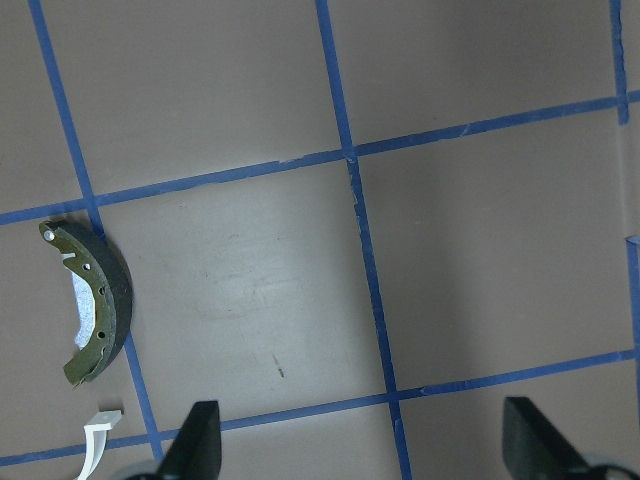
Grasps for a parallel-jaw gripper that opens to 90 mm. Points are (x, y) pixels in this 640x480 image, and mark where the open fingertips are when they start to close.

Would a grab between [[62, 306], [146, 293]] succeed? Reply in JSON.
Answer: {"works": true}

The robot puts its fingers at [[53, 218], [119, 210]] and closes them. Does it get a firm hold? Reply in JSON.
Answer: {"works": false, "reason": "finger_hits_object"}

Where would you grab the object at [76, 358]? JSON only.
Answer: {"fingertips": [[69, 302], [140, 296]]}

